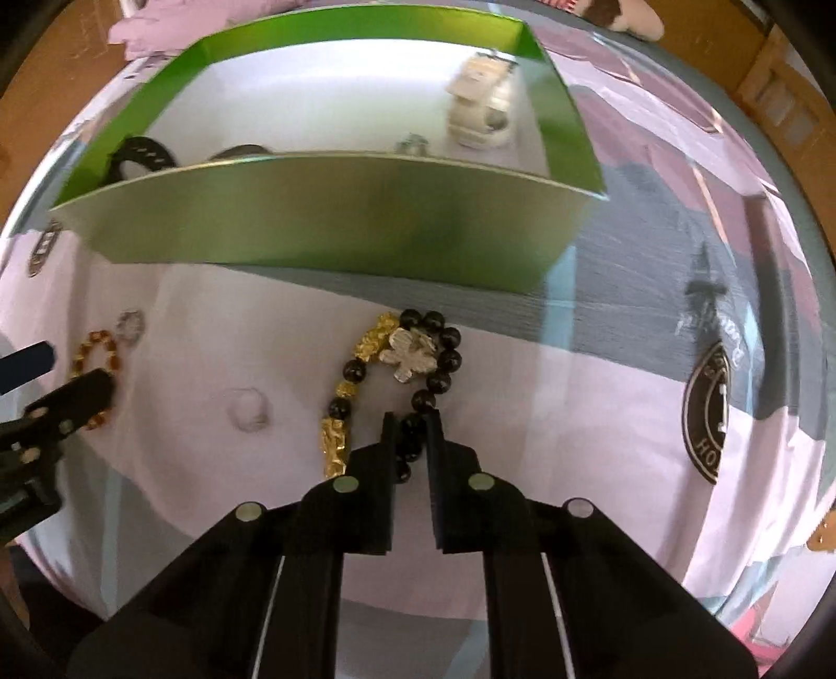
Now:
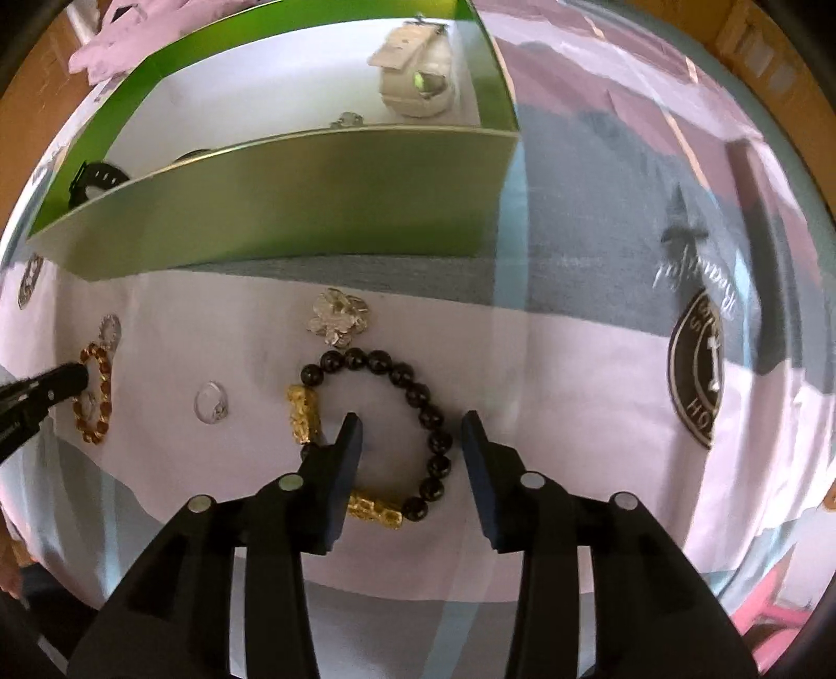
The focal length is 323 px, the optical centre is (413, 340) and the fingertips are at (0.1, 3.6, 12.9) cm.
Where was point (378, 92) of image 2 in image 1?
[444, 119]
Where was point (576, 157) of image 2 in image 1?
[616, 208]
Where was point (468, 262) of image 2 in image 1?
[521, 300]
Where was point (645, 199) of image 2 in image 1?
[673, 253]
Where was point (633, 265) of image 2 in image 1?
[658, 314]
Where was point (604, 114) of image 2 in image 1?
[643, 167]
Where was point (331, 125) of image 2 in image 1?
[401, 147]
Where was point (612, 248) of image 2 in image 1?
[642, 297]
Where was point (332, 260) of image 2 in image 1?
[384, 280]
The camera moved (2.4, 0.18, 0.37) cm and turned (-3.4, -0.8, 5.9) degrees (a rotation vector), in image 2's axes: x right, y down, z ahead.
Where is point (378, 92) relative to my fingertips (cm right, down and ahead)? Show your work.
Same point in image 1: (444, 119)
Lens distortion: too large to triangulate
Depth by eye ≈ 16.2 cm
Right of the camera ≈ -2.2 cm
Down from the camera ≈ -16.0 cm
From the fingertips = (right, down, depth) − fingertips = (-2.2, -16.0, 16.2) − (0.1, 3.6, 12.9) = (-2.3, -19.6, 3.3) cm
Is that point where the fingertips would close? no
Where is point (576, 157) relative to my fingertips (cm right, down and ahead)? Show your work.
Same point in image 1: (616, 208)
Lens distortion: too large to triangulate
Depth by eye ≈ 15.0 cm
Right of the camera ≈ 9.6 cm
Down from the camera ≈ -10.8 cm
From the fingertips = (right, down, depth) − fingertips = (9.6, -10.8, 15.0) − (0.1, 3.6, 12.9) = (9.5, -14.4, 2.1) cm
Is that point where the fingertips would close? no
